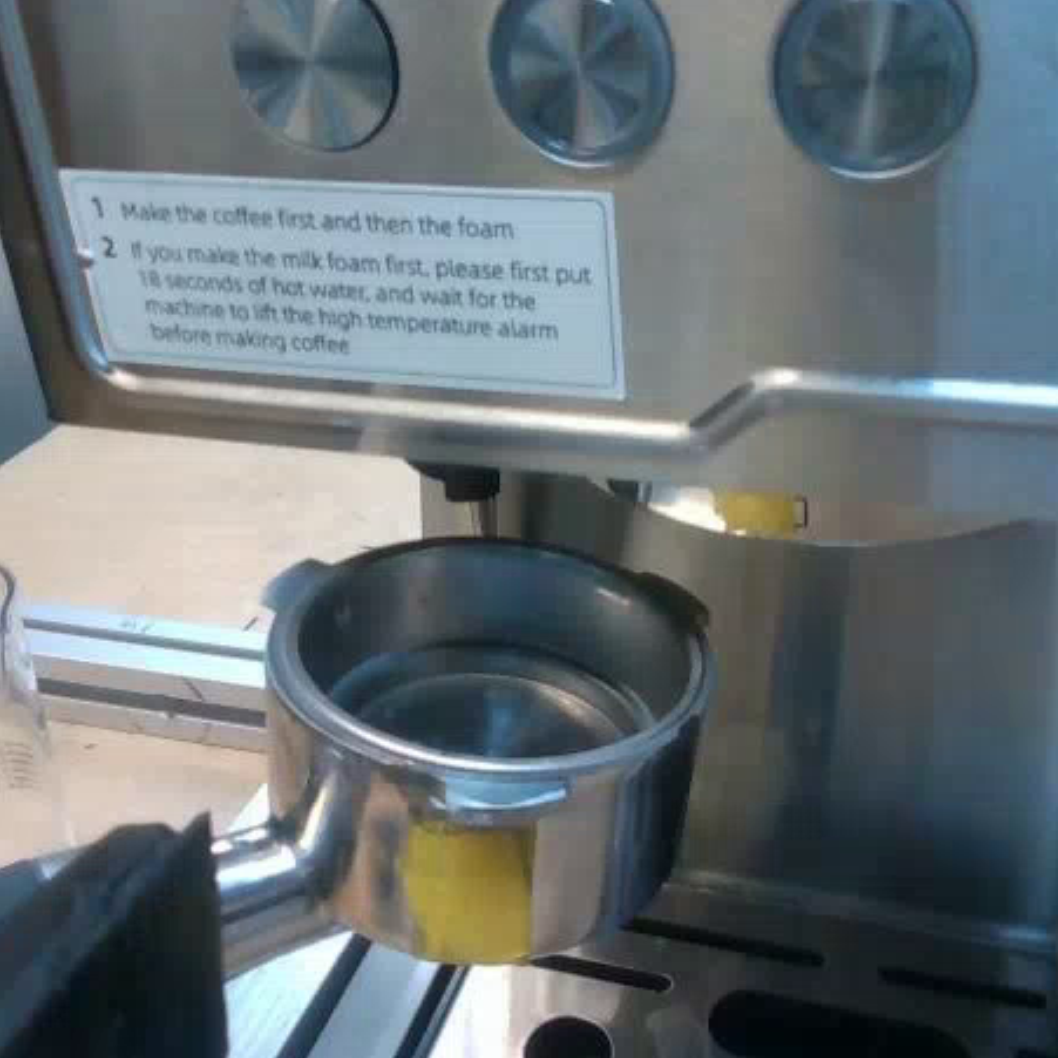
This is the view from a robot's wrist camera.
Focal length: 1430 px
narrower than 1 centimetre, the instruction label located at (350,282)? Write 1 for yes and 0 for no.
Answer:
0
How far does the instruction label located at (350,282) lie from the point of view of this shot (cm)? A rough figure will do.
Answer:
About 17 centimetres.
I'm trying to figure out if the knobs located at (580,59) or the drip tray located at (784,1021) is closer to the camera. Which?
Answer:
Looks like the knobs.
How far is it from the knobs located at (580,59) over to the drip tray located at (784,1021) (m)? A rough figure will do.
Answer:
Approximately 0.23 metres.
